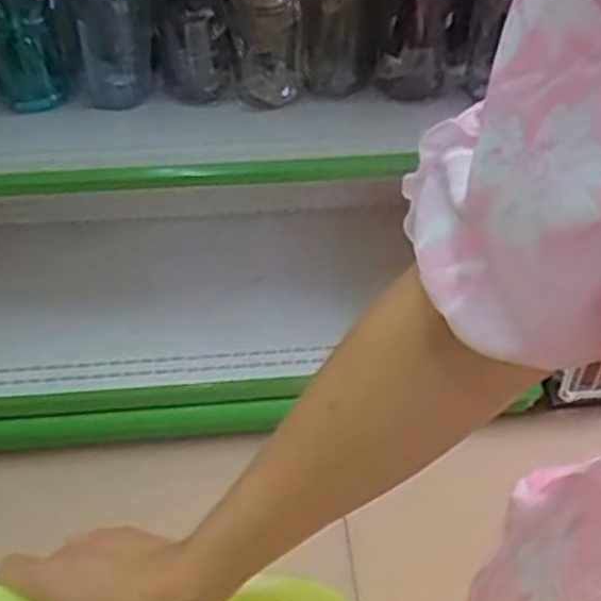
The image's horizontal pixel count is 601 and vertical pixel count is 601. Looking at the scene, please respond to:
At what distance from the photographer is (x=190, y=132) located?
1.17 metres

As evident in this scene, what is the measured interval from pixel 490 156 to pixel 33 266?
4.721ft

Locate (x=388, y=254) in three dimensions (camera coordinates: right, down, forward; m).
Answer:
(0.164, -0.085, 1.570)

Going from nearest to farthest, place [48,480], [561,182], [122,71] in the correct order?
1. [561,182]
2. [122,71]
3. [48,480]

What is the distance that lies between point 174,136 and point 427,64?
1.209 feet

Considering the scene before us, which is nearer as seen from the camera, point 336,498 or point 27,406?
point 336,498

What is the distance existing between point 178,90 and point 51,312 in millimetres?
503

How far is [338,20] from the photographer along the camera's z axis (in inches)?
45.06

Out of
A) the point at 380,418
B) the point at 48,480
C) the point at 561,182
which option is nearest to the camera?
the point at 561,182

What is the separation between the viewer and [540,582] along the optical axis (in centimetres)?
43.6

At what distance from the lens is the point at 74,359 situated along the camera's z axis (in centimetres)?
142.1

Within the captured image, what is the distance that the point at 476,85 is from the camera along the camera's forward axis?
119.0 cm

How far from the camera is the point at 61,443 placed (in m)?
1.43

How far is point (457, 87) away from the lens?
3.936 feet

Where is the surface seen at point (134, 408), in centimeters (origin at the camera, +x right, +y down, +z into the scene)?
(-27.0, 17.6, 139.1)

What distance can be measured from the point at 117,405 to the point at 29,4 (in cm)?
63.0

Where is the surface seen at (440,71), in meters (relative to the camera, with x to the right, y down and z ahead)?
(0.199, -0.324, 1.184)

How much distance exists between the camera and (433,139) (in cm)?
33.0

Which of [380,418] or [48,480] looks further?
[48,480]

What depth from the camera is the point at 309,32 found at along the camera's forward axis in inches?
44.41

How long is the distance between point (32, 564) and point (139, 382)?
89.9 centimetres

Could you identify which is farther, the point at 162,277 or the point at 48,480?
the point at 162,277

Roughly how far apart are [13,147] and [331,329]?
592mm
